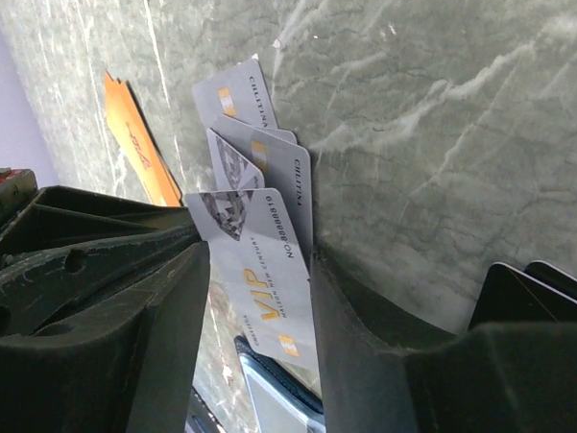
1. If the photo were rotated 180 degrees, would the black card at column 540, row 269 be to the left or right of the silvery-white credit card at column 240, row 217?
left
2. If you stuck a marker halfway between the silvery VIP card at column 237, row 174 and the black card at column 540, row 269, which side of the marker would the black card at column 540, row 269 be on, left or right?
right
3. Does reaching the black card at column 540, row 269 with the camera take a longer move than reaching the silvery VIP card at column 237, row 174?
no
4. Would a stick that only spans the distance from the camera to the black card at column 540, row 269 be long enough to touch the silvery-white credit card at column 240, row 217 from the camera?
no
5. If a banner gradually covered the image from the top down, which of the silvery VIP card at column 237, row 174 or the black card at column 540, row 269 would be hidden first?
the silvery VIP card
